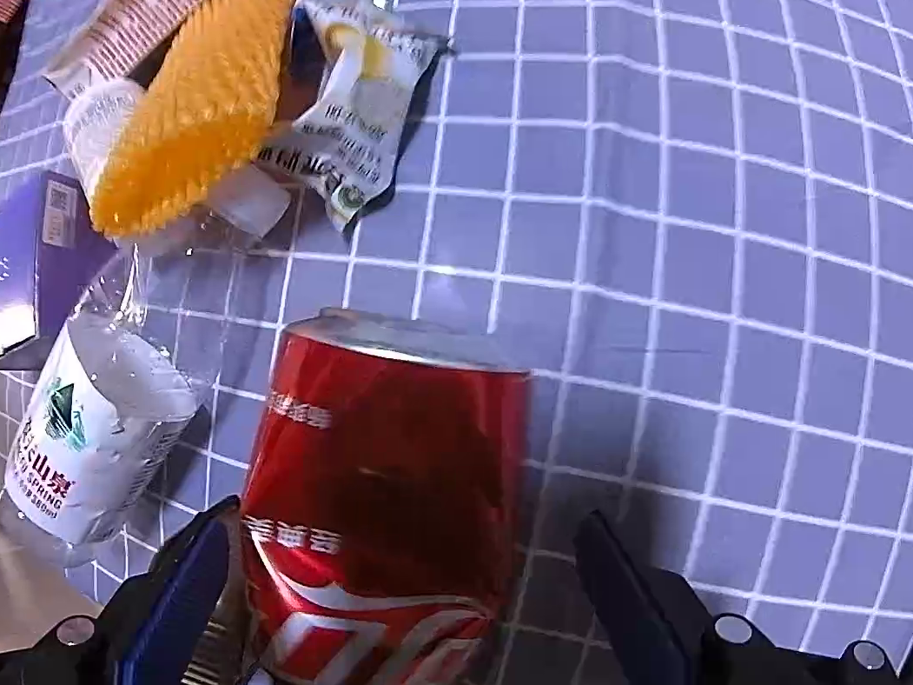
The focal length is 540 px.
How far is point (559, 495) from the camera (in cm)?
16.0
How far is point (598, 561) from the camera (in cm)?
10.3
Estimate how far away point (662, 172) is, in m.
0.147
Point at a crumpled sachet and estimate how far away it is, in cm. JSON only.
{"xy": [362, 117], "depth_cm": 16.5}
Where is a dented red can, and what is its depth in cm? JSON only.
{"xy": [393, 508], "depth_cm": 12.6}
